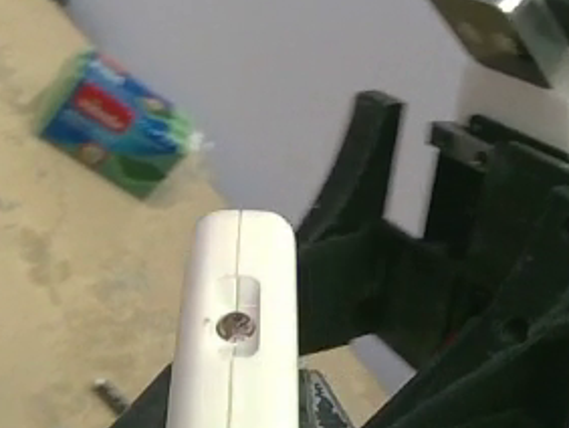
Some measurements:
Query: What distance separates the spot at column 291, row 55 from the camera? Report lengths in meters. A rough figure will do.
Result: Around 0.84 m.
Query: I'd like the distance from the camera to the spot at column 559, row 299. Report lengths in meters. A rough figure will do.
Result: Around 0.21 m.
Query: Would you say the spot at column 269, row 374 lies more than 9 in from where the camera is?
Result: No.
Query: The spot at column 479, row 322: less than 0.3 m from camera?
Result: Yes.
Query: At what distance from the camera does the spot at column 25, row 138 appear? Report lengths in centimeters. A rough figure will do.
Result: Around 69 cm.
